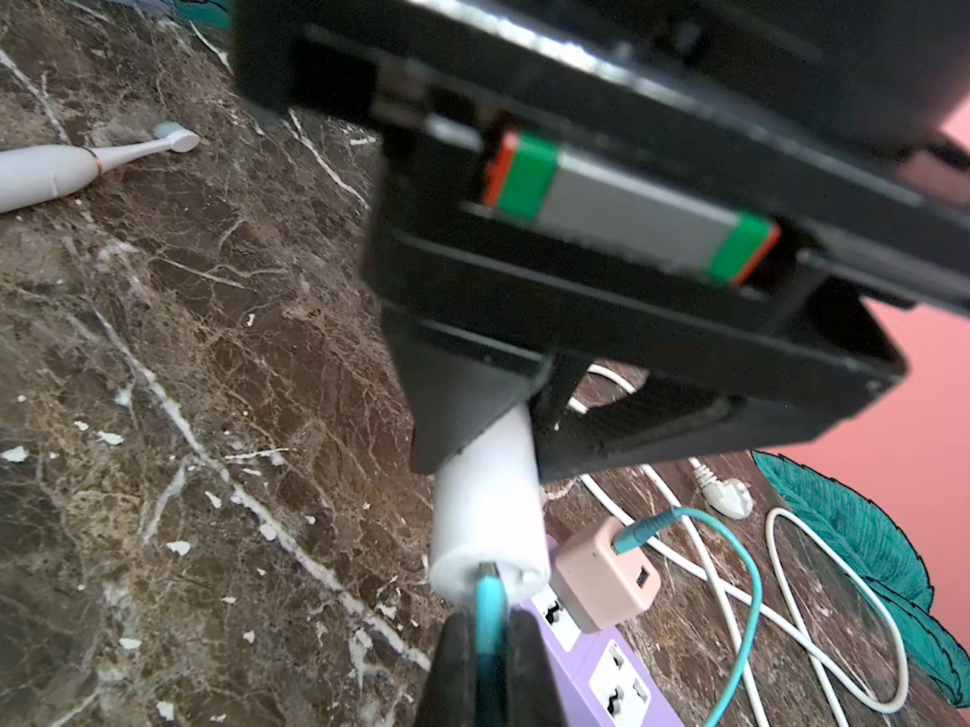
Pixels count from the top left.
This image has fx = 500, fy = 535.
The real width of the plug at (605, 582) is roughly 5 cm.
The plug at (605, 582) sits 25 cm from the camera.
